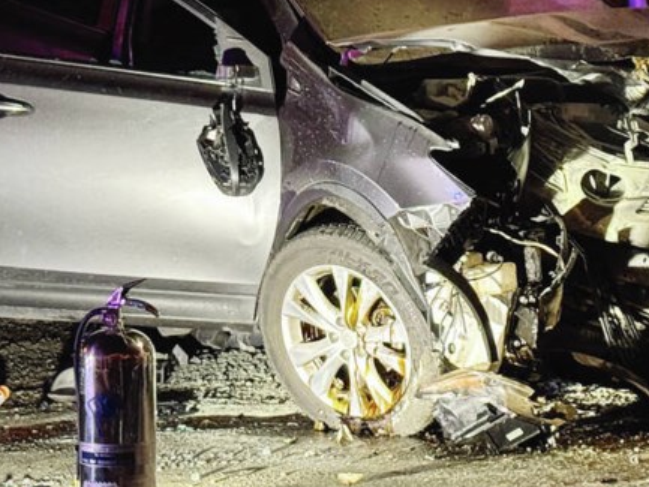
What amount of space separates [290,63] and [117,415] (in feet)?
6.38

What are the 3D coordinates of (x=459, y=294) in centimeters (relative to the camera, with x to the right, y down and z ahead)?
(47, 18, 615)

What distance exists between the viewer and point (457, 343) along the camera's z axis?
243 inches

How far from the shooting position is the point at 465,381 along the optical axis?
6163 millimetres

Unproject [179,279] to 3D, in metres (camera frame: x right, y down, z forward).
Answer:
(-0.56, 0.14, 6.84)

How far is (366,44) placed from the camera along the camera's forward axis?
21.0 feet

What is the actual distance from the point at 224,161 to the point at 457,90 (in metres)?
0.97

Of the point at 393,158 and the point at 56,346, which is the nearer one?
the point at 393,158

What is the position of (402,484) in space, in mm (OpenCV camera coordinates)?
(259, 797, 5848)

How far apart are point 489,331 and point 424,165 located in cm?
63

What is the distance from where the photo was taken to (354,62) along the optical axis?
6360mm

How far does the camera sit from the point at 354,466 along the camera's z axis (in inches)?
241

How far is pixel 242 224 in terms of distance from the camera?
6711 mm

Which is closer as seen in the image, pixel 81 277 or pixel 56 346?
pixel 81 277

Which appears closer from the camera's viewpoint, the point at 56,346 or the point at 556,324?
the point at 556,324

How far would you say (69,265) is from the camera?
704 centimetres

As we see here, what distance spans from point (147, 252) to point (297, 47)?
1.01 m

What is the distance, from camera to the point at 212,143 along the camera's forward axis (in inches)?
263

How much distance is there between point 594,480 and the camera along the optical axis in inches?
231

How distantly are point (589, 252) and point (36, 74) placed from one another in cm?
231

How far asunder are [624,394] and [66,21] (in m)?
2.73
